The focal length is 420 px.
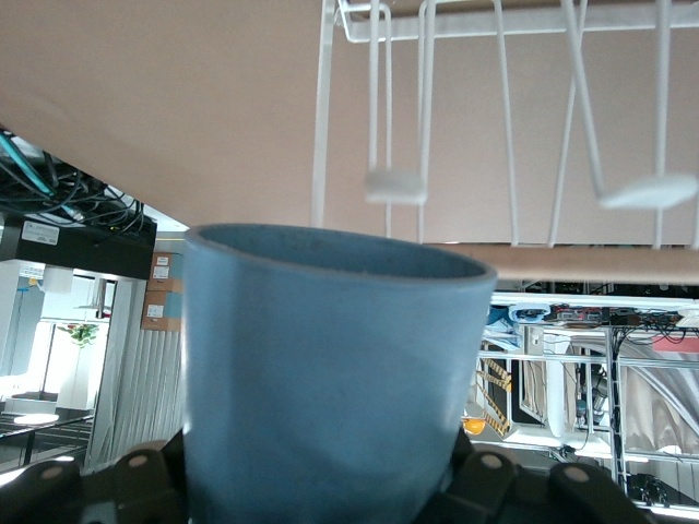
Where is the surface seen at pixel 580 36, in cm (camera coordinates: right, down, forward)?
(14.6, -14.7, 26.8)

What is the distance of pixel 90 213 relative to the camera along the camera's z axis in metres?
0.660

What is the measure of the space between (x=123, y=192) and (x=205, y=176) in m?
0.184

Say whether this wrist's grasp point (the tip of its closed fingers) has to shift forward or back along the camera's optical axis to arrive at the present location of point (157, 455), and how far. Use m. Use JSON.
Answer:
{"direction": "back", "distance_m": 0.054}

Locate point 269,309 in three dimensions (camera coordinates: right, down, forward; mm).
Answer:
(-15, 8, 76)

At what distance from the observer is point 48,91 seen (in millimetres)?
380

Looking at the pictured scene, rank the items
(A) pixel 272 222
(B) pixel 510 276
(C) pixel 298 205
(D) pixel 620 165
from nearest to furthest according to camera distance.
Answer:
(B) pixel 510 276 → (D) pixel 620 165 → (C) pixel 298 205 → (A) pixel 272 222

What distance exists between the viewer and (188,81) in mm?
352

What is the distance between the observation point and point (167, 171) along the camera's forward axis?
556 mm

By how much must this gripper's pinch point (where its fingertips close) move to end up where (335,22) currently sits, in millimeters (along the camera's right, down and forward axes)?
(-1, -224, 113)

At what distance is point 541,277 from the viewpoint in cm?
16.8

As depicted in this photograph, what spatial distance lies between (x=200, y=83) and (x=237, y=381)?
1.124 feet

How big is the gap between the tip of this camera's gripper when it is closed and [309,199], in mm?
500

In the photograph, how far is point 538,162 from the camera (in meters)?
0.466

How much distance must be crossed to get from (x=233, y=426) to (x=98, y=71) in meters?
0.374

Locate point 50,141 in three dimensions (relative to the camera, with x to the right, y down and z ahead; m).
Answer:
(-0.349, -0.145, 0.485)

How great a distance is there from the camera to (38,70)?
351 mm

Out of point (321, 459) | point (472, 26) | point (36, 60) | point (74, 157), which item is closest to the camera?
point (321, 459)

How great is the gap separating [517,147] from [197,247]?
0.423 metres

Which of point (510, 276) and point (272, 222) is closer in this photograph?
point (510, 276)

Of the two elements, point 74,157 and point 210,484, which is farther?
point 74,157

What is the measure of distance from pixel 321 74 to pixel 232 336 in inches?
11.11

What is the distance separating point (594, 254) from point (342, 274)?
13.1cm

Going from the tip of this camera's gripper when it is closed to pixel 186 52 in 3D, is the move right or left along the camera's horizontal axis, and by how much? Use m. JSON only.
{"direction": "left", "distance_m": 0.116}

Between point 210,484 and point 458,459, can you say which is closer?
point 210,484

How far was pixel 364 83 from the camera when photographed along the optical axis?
0.343 metres

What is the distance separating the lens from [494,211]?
642mm
